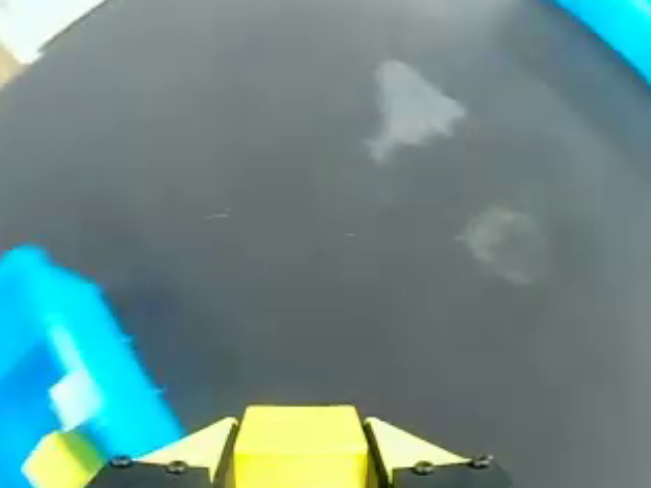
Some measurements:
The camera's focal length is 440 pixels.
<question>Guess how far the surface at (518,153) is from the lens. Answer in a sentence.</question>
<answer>From the viewpoint of this photo, the surface at (518,153) is 245 mm away.</answer>
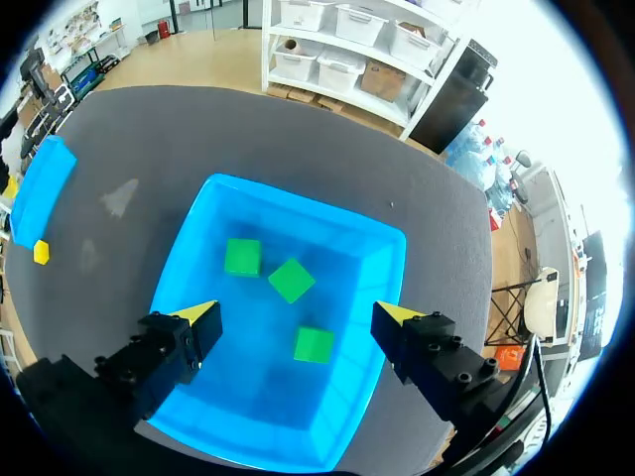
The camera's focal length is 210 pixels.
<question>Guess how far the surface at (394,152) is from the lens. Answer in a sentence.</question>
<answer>From the viewpoint of this photo, the surface at (394,152) is 281 mm away.</answer>
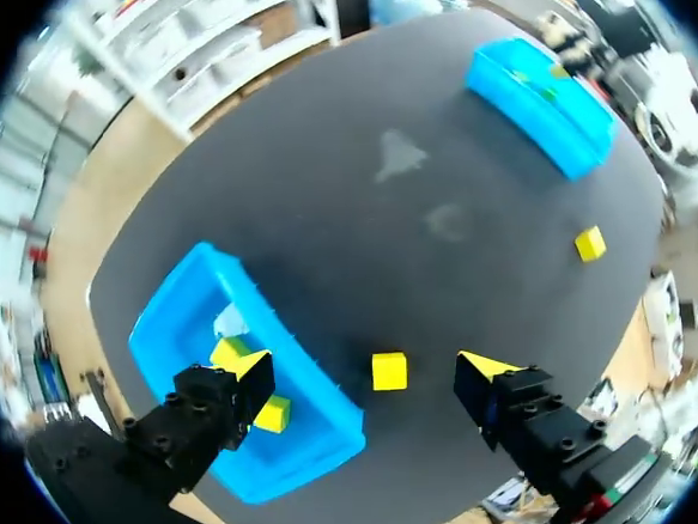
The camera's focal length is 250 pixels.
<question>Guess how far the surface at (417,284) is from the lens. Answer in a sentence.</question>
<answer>From the viewpoint of this photo, the surface at (417,284) is 247 mm away.</answer>
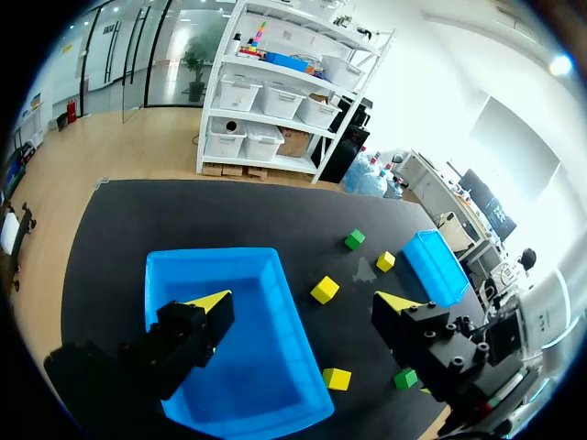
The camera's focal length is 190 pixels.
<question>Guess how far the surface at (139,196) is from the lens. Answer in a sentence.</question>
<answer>From the viewpoint of this photo, the surface at (139,196) is 279 mm away.</answer>
